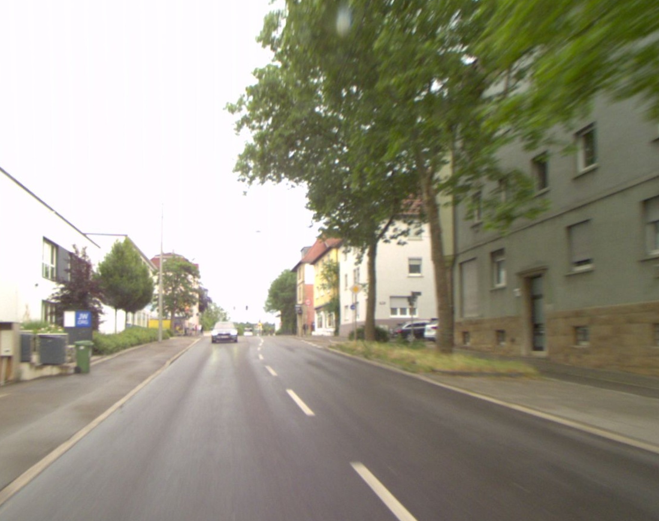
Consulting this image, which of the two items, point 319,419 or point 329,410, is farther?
point 329,410

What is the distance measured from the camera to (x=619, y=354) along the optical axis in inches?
693

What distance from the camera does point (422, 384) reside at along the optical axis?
13075mm

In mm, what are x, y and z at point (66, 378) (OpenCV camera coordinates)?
(-7401, 3244, 13951)

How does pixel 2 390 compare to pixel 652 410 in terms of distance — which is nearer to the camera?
pixel 652 410

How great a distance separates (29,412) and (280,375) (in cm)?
776

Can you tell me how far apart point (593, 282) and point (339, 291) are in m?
40.0

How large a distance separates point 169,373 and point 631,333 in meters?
13.3

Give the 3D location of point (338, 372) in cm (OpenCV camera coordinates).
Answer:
(15, 331, 1616)

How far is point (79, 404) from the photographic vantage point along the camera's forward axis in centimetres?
969

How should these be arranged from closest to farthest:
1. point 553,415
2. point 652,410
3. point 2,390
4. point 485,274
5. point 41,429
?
point 41,429, point 553,415, point 652,410, point 2,390, point 485,274

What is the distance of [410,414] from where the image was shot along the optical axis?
9.44 meters

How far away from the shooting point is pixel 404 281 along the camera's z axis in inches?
1722

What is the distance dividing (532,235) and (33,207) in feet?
86.7

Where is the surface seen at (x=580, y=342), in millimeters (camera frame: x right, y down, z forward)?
(7921, 2791, 19732)

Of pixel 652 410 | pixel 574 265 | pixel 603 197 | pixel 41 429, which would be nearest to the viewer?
pixel 41 429

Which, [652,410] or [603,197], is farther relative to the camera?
[603,197]

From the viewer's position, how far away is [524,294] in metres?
22.9

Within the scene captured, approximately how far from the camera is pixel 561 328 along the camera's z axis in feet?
67.4

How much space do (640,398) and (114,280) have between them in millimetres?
32957

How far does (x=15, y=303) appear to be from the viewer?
27.0 m

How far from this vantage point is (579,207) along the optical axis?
20.0m

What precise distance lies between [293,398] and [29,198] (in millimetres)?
26198
